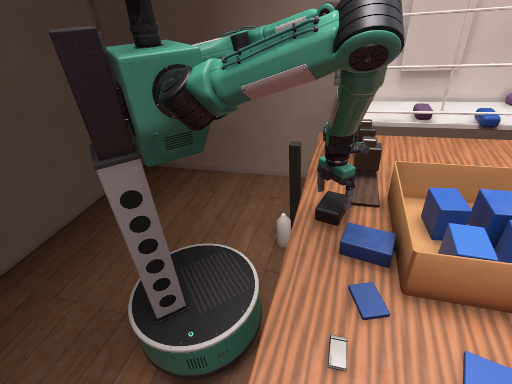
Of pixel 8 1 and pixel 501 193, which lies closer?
pixel 501 193

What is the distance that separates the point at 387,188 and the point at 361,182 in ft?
0.302

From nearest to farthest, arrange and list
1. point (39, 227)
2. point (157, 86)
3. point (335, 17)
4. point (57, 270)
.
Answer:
point (335, 17), point (157, 86), point (57, 270), point (39, 227)

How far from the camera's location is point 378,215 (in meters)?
0.943

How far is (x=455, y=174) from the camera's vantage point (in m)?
0.914

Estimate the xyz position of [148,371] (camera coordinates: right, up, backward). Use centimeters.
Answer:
(-47.0, -78.5, -129.1)

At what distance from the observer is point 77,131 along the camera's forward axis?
2.280m

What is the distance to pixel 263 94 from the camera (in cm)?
56.9

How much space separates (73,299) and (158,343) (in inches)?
33.48

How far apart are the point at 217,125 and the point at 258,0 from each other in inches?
38.52

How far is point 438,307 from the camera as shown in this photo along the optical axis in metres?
0.657

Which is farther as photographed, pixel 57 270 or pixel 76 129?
pixel 76 129

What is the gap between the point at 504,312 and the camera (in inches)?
25.02

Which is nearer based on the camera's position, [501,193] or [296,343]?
[296,343]

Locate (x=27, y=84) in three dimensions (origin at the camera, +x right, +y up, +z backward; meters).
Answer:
(-1.468, 0.691, -1.895)

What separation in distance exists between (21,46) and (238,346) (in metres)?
2.170

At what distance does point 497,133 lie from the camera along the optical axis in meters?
1.989

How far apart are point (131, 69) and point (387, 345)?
81.6 centimetres

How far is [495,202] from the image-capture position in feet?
2.489

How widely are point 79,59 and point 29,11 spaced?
1.755m

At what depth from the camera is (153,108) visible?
746 mm

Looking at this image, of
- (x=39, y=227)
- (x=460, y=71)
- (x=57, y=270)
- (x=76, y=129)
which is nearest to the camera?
(x=460, y=71)

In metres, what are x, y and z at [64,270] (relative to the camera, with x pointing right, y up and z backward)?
(-1.199, -0.492, -1.848)
